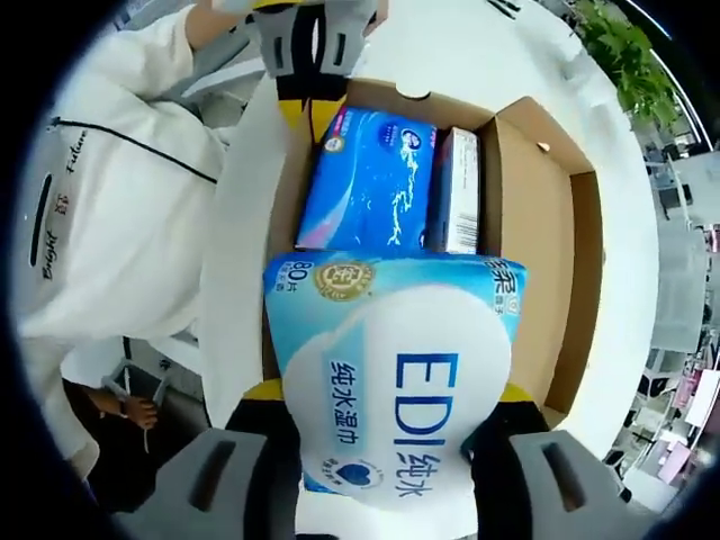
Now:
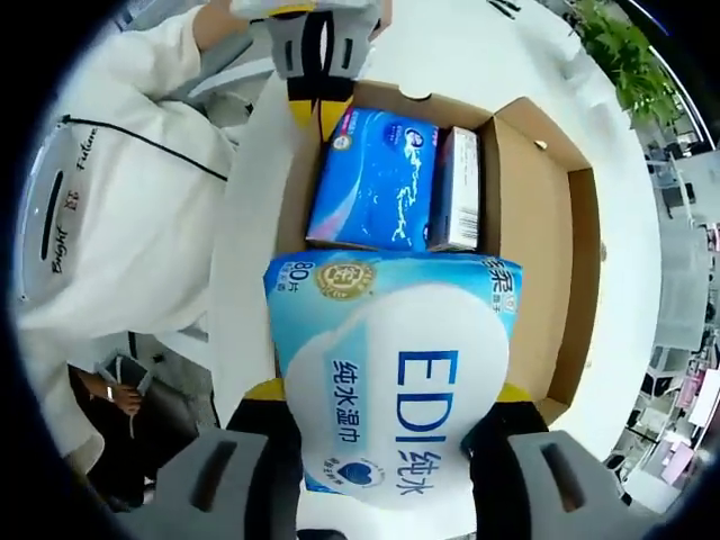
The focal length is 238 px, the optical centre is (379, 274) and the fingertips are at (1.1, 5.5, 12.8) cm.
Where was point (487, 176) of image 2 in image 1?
[487, 179]
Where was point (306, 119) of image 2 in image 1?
[297, 120]
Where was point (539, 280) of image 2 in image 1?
[541, 282]
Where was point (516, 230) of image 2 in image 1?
[518, 235]
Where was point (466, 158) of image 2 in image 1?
[465, 160]
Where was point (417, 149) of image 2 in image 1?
[414, 150]
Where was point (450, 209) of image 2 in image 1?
[448, 215]
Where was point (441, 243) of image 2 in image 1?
[438, 251]
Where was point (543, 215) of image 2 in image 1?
[545, 219]
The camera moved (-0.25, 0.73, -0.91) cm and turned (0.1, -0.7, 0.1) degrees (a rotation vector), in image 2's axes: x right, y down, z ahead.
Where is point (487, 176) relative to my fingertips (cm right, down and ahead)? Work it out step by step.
In image 1: (487, 179)
Lens distortion: too large to triangulate
Depth ≈ 17.9 cm
Right of the camera ≈ 9.4 cm
Down from the camera ≈ -8.6 cm
Offset = (right, down, depth) − fingertips = (9.4, -8.6, 17.9) − (1.1, 5.5, 12.8) = (8.3, -14.1, 5.1) cm
Is that point where the fingertips would close? no
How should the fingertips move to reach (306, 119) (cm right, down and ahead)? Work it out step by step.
In image 1: (297, 120)
Lens distortion: too large to triangulate
Depth ≈ 16.3 cm
Right of the camera ≈ -6.2 cm
Down from the camera ≈ -13.1 cm
Offset = (right, down, depth) − fingertips = (-6.2, -13.1, 16.3) − (1.1, 5.5, 12.8) = (-7.3, -18.6, 3.5) cm
Is that point where the fingertips would close? no
